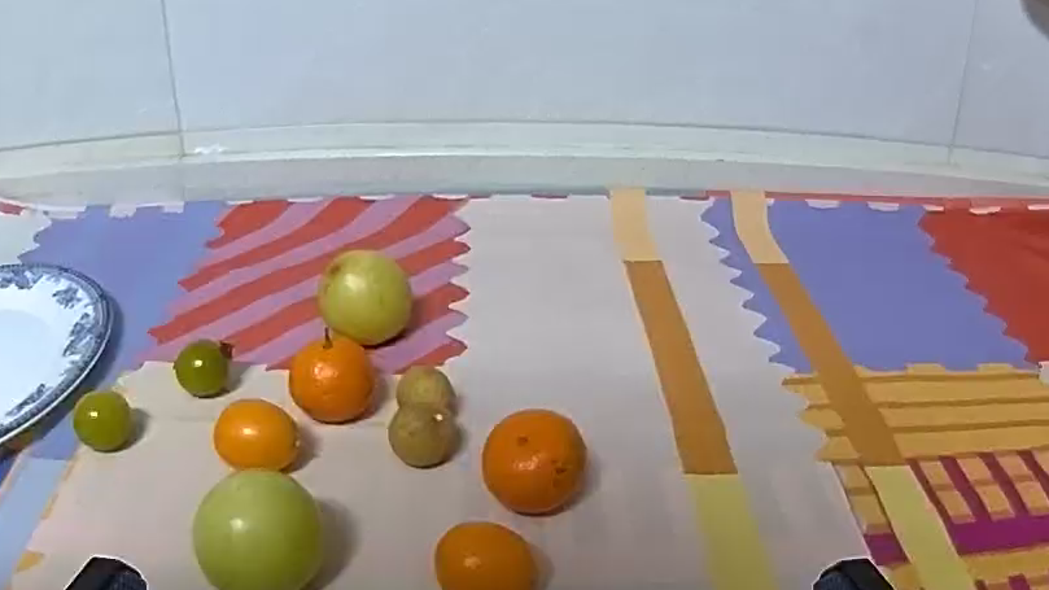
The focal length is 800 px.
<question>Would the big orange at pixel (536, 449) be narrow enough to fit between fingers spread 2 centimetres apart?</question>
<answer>No</answer>
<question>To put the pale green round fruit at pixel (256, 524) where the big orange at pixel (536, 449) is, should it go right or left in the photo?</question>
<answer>Right</answer>
